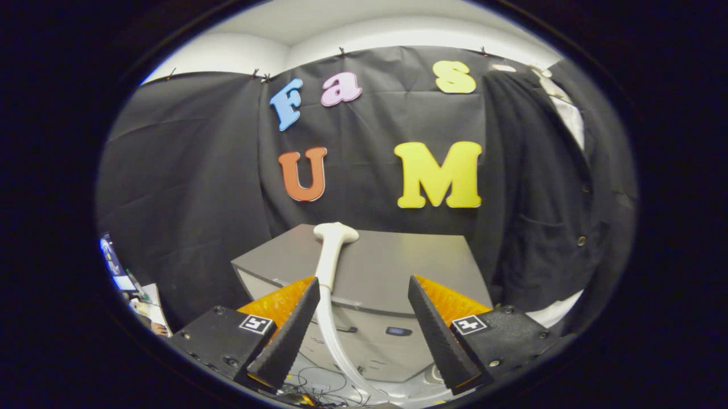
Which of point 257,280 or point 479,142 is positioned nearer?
point 257,280

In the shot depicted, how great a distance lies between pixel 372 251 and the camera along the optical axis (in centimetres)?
41.6

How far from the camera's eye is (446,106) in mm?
631

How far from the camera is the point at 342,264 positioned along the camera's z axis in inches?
14.02

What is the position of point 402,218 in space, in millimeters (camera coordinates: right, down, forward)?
(152, 59, 832)

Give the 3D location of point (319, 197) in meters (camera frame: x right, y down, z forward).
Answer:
(-0.252, -0.057, 0.912)

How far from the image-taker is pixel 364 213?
87.3 cm

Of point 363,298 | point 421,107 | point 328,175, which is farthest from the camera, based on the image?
point 328,175

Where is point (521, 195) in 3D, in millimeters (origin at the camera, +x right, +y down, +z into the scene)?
(273, -25, 242)

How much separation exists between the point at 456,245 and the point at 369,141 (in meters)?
0.609

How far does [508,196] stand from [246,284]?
2.002 feet

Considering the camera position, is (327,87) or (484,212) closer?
(484,212)

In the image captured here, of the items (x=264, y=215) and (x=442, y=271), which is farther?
(x=264, y=215)

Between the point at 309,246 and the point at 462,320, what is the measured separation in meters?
0.420

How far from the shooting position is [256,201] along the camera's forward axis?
97.4cm

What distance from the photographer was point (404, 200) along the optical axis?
31.69 inches

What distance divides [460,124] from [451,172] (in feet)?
0.840

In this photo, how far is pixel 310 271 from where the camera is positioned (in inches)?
12.58

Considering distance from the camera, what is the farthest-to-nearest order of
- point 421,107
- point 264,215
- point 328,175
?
1. point 264,215
2. point 328,175
3. point 421,107

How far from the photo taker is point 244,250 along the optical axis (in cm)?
87.7

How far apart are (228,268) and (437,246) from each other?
3.509ft

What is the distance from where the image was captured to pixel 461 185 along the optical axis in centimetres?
68.4

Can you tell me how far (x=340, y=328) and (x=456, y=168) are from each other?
728mm
